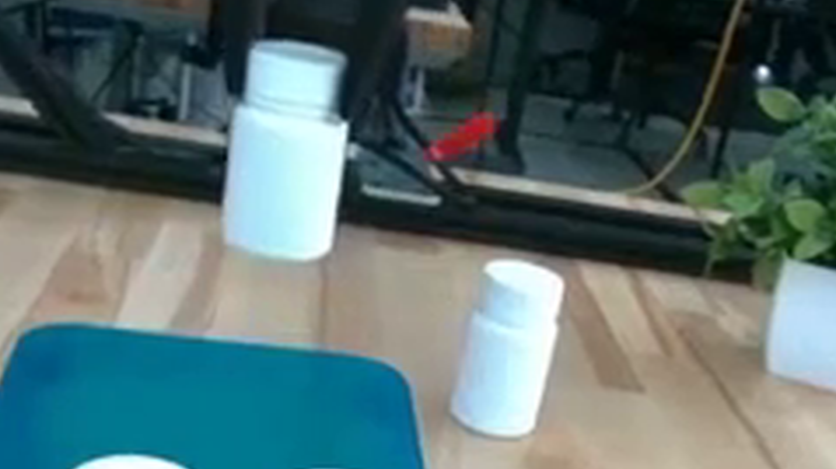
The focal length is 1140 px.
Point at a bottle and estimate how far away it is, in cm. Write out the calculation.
Location: (519, 295)
Edge pixels: (489, 435), (527, 264)
Size in pixels = sqrt((527 - 489)^2 + (435 - 264)^2) = 175 px
Actual size ≈ 7.6 cm
Depth = focal length * actual size / size in pixels = 1140 * 7.6 / 175 = 49.5 cm
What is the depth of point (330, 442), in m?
0.386
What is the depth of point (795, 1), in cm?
370.7
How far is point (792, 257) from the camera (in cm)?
58.4
